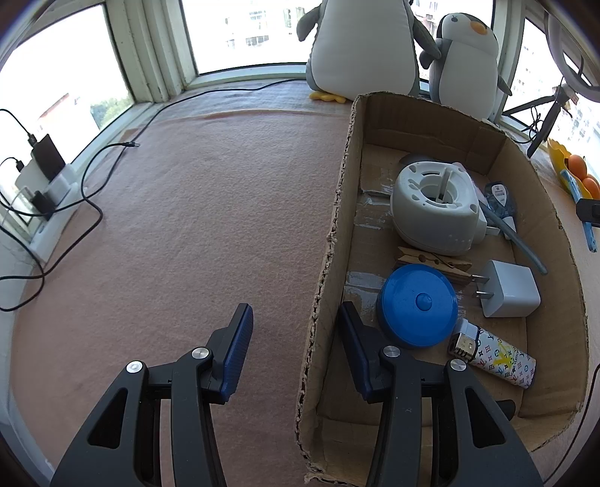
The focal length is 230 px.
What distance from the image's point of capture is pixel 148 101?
36.3 centimetres

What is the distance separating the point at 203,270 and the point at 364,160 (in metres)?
0.167

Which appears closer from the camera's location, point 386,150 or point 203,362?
point 203,362

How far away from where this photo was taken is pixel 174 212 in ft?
0.606

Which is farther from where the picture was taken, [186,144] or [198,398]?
[186,144]

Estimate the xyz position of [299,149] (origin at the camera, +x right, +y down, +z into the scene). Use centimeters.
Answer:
(0.4, -10.1, 22.0)

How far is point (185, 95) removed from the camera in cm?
38.1

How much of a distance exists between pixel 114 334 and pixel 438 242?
234 millimetres

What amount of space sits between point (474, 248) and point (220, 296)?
192 millimetres

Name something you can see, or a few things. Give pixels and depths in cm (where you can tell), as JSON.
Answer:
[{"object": "patterned lighter", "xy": [495, 357]}, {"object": "white charger plug", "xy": [510, 288]}, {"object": "power strip", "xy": [49, 228]}, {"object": "wooden clothespin", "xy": [434, 263], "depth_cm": 12.8}, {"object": "blue disc", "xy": [419, 304], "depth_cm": 11.0}]

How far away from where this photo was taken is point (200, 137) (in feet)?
0.832

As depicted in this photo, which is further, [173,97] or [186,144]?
[173,97]

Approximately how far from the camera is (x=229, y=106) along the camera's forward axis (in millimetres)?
307

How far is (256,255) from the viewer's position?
0.156 meters

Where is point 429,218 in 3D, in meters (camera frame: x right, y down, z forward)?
(0.073, -0.017, 0.110)

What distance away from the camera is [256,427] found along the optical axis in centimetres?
9.8

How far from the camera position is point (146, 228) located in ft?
0.583

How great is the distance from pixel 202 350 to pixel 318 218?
0.123 meters
